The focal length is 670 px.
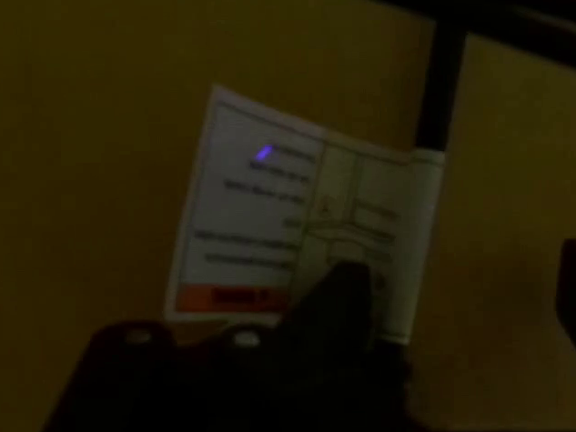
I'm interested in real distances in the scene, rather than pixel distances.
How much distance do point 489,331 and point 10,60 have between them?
0.128m

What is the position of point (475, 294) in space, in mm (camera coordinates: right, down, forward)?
(48, 20, 167)

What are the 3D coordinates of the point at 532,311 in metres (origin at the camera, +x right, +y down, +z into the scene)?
(0.064, 0.025, 0.170)

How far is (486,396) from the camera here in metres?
0.168

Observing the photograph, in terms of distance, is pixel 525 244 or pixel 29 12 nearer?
pixel 29 12

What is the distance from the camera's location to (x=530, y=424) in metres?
0.170

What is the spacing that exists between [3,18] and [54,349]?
0.234 feet

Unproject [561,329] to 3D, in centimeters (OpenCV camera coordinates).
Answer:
(7.2, 3.0, 17.1)

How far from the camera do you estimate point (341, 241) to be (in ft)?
0.523

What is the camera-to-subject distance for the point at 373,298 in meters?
0.159

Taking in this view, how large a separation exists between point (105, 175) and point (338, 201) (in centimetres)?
5.3

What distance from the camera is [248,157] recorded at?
156mm

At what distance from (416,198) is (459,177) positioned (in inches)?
0.54

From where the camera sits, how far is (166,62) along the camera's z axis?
0.153 m

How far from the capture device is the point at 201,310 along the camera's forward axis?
0.154 meters

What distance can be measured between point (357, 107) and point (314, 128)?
0.012 m

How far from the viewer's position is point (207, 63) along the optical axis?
0.155 meters

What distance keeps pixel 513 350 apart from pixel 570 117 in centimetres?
6.3

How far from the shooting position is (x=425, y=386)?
0.165 metres

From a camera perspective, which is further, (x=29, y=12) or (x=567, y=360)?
(x=567, y=360)
